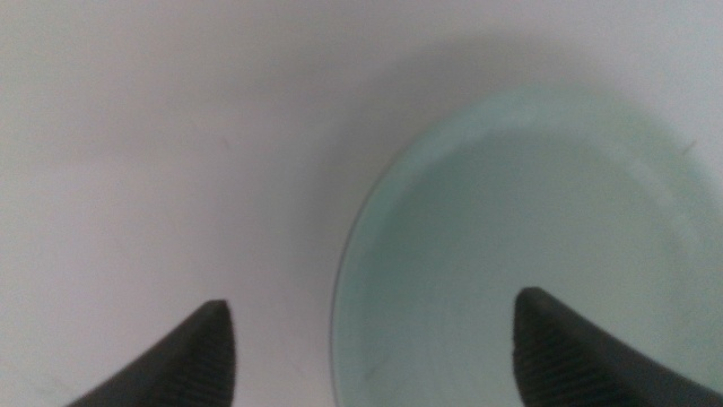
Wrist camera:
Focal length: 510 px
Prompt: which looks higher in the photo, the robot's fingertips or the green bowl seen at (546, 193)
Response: The green bowl seen at (546, 193).

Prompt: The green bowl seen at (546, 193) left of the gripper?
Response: no

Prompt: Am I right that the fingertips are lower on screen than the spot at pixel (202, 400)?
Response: No.

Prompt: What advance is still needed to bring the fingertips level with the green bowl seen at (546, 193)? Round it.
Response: Roughly 5 inches.

